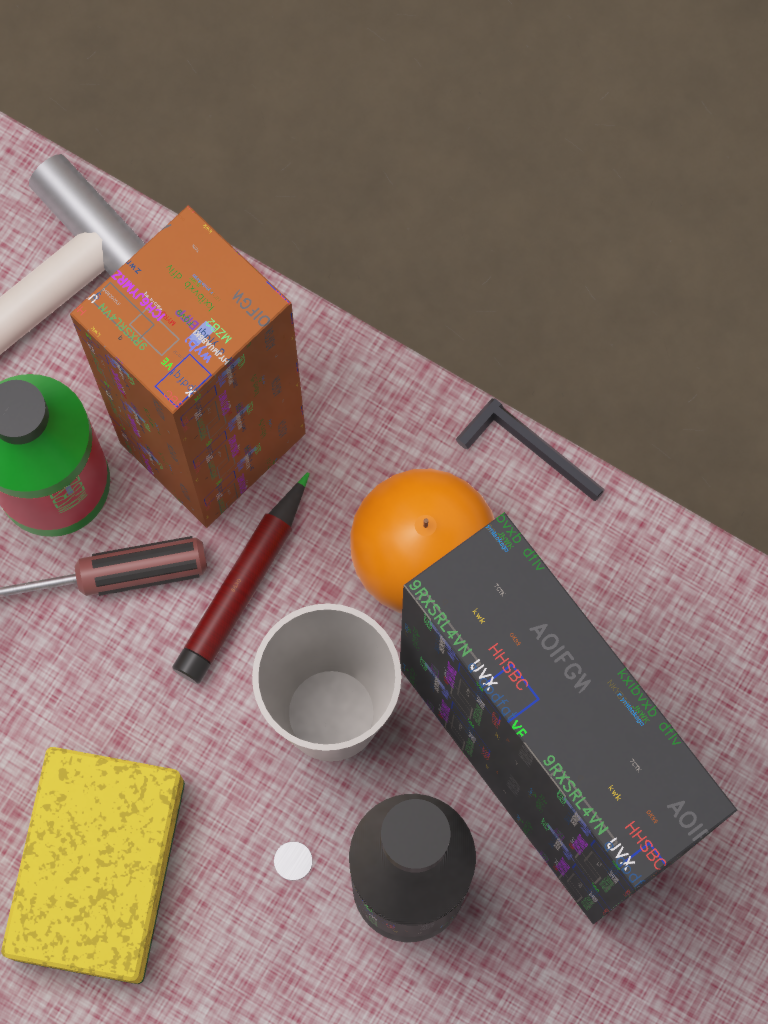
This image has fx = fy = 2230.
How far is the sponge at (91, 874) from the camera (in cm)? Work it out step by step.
Physical size ≈ 11.1 cm
Edge pixels: (71, 971), (115, 758)
Apparent size = √((115 - 71)² + (971 - 758)²) = 217 px
Depth = focal length · physical size / apparent size = 2230 · 11.1 / 217 = 114.1 cm
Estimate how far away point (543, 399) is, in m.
1.99
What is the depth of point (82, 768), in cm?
116.9
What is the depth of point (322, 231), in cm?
203.5
